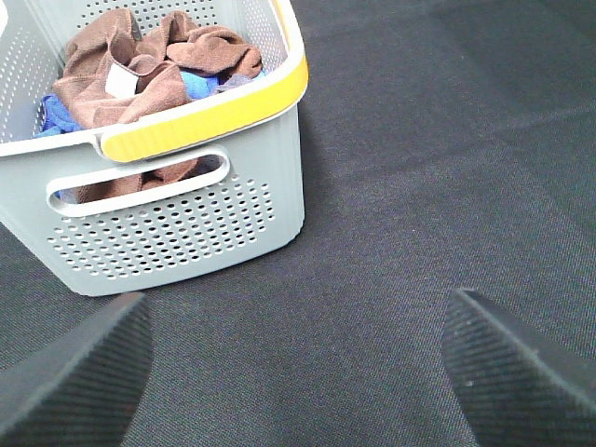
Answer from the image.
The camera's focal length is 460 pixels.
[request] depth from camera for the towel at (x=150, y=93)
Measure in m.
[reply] 0.388 m.
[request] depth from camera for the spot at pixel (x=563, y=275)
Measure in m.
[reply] 0.397 m.
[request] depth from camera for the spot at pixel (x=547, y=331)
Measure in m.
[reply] 0.368 m.
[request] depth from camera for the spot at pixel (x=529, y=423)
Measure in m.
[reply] 0.083 m.
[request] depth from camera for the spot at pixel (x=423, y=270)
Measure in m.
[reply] 0.413 m.
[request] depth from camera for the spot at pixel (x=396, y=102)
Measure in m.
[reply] 0.566 m.
